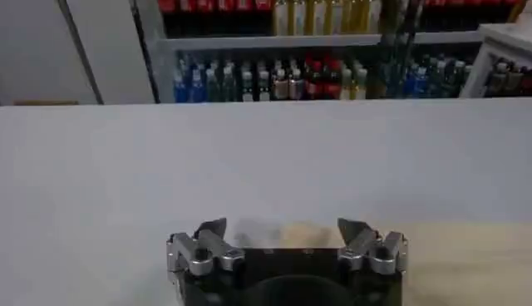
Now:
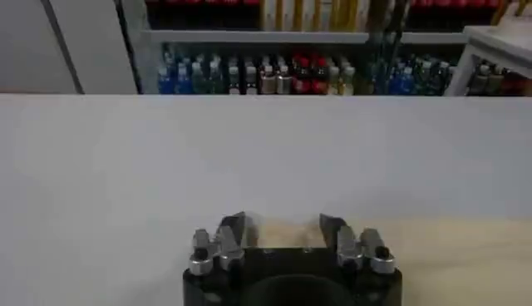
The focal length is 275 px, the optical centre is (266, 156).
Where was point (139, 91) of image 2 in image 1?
[155, 98]
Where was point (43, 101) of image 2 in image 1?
[73, 112]
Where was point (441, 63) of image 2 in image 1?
[456, 62]
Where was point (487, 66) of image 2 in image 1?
[505, 64]
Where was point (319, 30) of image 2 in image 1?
[331, 33]
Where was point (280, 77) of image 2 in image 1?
[292, 81]
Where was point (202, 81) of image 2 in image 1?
[216, 86]
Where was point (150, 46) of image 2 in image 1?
[165, 54]
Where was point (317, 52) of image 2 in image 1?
[329, 55]
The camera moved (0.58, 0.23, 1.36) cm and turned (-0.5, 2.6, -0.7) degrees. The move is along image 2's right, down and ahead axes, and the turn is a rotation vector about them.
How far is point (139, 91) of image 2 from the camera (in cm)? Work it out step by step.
Match in image 1: (155, 98)
Lens distortion: small
Without the rotation = (155, 98) rotated by (0.5, -2.6, 0.7) degrees = (141, 93)
Shift in x = 141 − 139 = 2 px, too small to triangulate
Depth by eye ≈ 105.1 cm
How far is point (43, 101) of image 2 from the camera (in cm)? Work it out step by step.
Match in image 1: (73, 112)
Lens distortion: small
Without the rotation = (73, 112) rotated by (0.5, -2.6, 0.7) degrees = (54, 105)
Shift in x = 54 − 43 = 11 px
Pixels from centre = 54 − 266 = -212 px
Depth = (focal length × move right − pixels from centre × move ahead) / shift = (275 × 0.58 − (-212) × 1.36) / 11 = (159.5 − (-288.32)) / 11 = 447.82 / 11 = 40.7 cm
